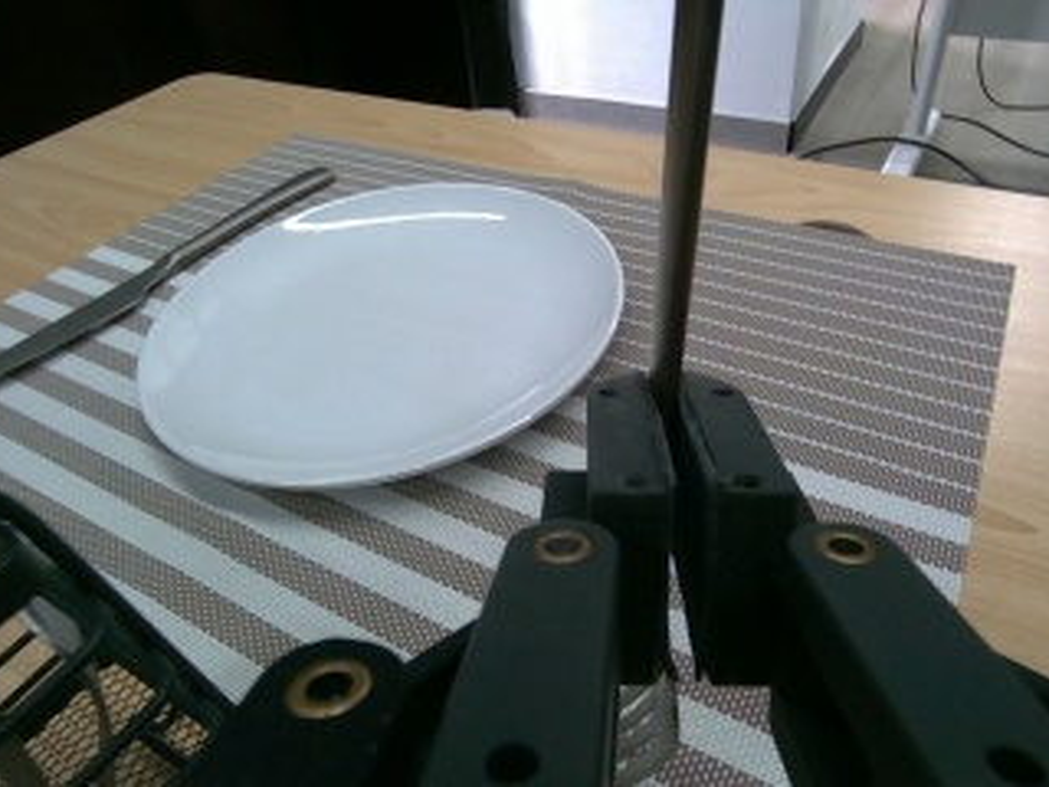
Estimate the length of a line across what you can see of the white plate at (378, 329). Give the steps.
Physical size ≈ 19.6 cm
Edges: (146, 413), (619, 255)
Size in the image = √((619 - 146)² + (413 - 255)²) = 499 px
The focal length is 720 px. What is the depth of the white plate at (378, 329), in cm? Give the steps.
Distance from the camera = focal length · physical size / size in the image = 720 · 19.6 / 499 = 28.3 cm
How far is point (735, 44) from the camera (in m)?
1.535
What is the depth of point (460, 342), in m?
0.299
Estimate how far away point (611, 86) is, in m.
1.736
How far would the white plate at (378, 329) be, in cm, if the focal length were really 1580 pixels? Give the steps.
Distance from the camera = focal length · physical size / size in the image = 1580 · 19.6 / 499 = 62.1 cm
